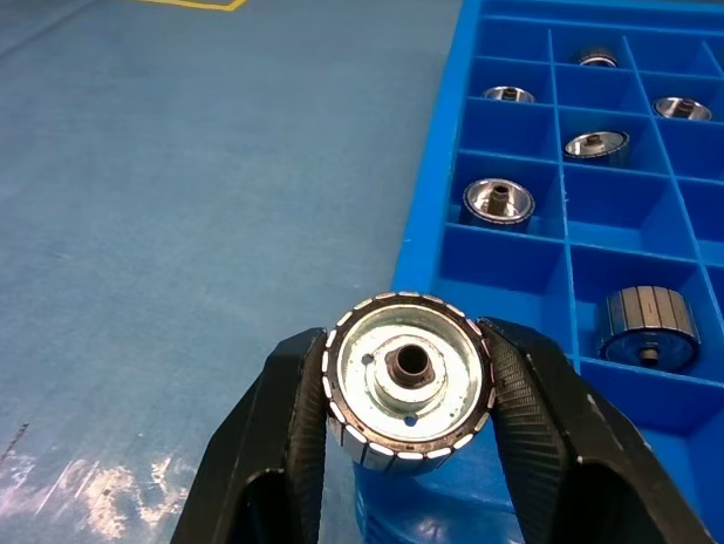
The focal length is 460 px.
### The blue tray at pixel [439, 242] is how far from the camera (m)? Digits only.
0.172

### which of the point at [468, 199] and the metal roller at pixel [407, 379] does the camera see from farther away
point at [468, 199]

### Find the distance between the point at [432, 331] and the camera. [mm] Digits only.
101

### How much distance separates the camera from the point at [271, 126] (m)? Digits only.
0.341

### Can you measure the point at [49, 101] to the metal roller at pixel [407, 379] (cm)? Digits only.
39.1

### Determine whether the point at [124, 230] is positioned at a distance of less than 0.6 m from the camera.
yes

